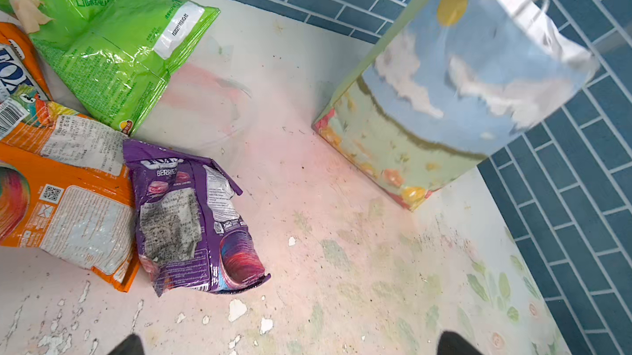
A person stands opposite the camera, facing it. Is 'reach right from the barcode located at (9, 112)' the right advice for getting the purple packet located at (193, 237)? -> no
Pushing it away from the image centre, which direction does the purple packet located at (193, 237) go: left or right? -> left
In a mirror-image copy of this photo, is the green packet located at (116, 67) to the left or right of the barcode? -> left
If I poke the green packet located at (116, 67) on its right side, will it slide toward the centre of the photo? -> no
